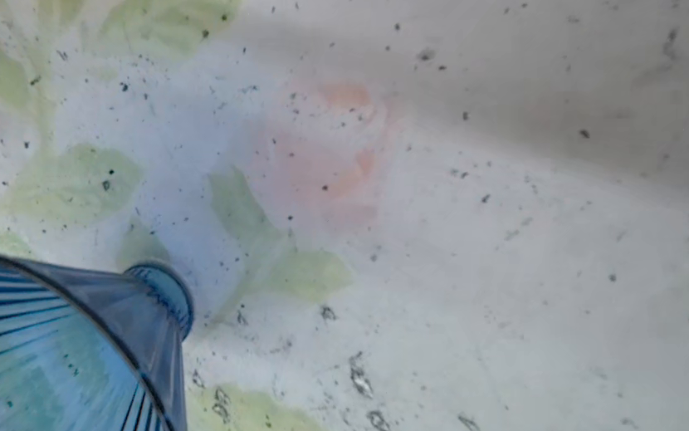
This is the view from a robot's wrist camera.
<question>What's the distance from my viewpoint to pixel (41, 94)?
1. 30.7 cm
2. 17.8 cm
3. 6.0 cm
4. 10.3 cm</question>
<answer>2. 17.8 cm</answer>
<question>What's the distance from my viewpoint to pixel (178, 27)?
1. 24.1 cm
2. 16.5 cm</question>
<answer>2. 16.5 cm</answer>
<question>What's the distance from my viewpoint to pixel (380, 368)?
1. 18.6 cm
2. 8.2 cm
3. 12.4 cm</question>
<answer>1. 18.6 cm</answer>
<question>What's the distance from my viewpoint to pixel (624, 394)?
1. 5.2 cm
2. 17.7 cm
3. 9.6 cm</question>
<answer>2. 17.7 cm</answer>
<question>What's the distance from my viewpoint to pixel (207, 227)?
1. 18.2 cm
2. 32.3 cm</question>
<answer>1. 18.2 cm</answer>
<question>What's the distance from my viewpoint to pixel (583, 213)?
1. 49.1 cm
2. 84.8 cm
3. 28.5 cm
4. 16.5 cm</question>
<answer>4. 16.5 cm</answer>
